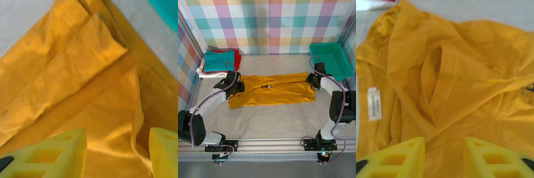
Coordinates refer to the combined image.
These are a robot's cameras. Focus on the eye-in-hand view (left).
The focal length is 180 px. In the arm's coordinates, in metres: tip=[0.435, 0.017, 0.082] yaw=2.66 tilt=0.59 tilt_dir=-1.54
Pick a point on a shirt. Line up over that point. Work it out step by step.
Shirt: at (62, 78)
Going straight down, the gripper lands at: (137, 116)
Gap right in the picture: about -0.078 m
Gap up in the picture: about 0.031 m
Picture right, in the arm's axes = (cos(yaw), sin(yaw)) = (cos(2.66), sin(2.66)) = (-0.886, 0.463)
Picture up, in the arm's axes = (-sin(yaw), cos(yaw)) = (-0.463, -0.886)
Move = gap right * picture right + gap up * picture up = -0.078 * (-0.886, 0.463) + 0.031 * (-0.463, -0.886) = (0.055, -0.064) m
Target = tip + move = (0.435, 0.017) + (0.055, -0.064) = (0.490, -0.047) m
Distance to move = sqrt(0.055^2 + (-0.064)^2) = 0.084 m
Already lined up (within 0.02 m)? 0.084 >= 0.02, so no
